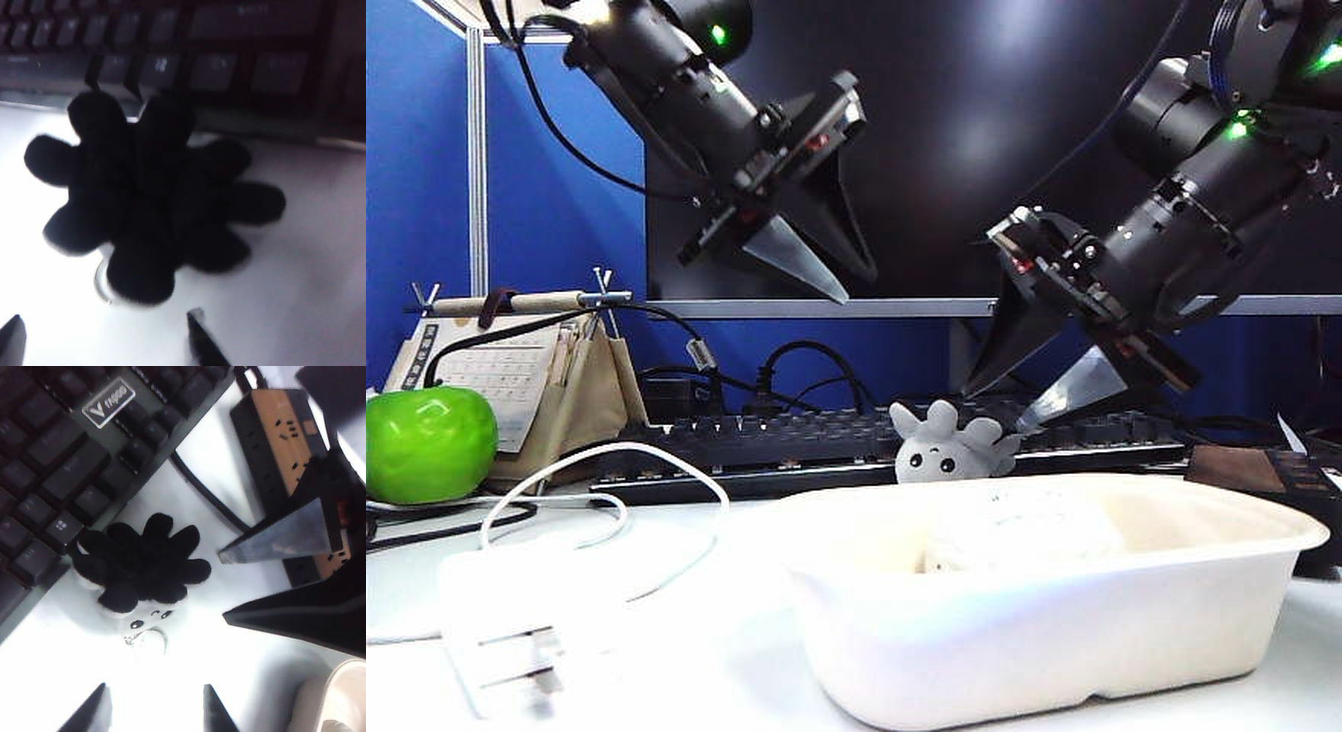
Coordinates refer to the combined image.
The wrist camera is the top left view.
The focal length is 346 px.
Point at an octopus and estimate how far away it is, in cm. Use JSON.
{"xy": [147, 198], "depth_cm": 12.7}
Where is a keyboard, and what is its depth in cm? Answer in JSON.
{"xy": [139, 52], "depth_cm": 15.0}
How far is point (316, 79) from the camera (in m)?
0.112
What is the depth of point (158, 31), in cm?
14.4
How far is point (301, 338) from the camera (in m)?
0.134
